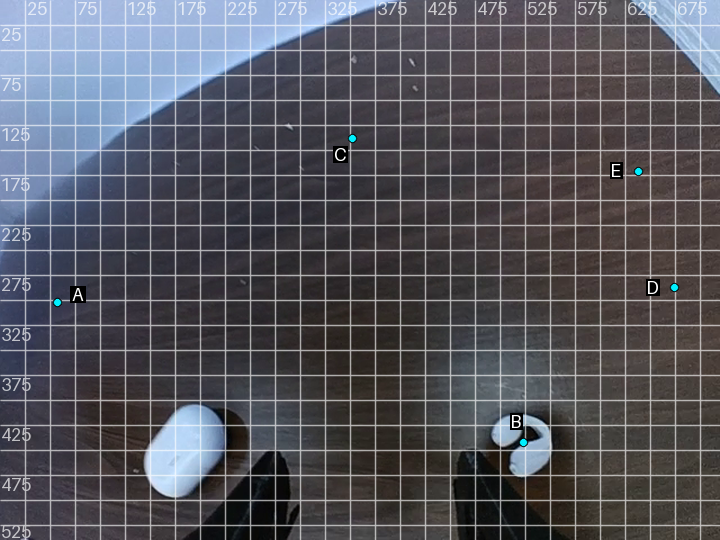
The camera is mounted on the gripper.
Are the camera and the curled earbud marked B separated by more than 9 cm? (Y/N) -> Y
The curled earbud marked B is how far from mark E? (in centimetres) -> 15.7 cm
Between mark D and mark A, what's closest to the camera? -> mark D
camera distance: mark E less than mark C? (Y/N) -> Y
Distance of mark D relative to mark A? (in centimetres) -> 54.7 cm
